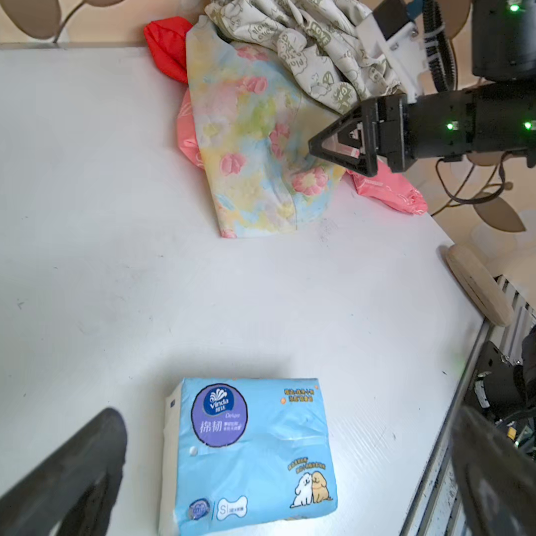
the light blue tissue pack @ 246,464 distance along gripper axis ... 0.092 meters
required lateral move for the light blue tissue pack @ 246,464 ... left
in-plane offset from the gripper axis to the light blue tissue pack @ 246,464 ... 0.031 meters left, 0.170 meters down
